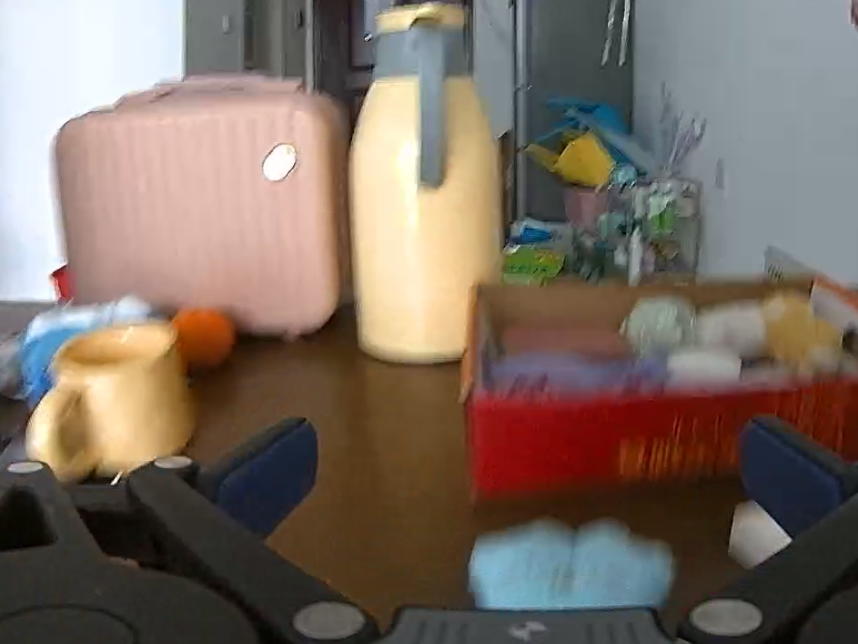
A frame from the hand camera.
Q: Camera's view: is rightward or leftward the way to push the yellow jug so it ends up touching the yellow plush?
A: Rightward
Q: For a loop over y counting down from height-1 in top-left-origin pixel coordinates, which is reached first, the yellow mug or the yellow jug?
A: The yellow mug
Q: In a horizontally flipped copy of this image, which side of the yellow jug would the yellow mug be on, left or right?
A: Right
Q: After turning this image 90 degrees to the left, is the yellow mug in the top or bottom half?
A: Bottom
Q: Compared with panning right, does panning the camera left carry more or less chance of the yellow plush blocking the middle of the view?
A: Less
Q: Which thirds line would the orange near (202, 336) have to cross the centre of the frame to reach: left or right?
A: Right
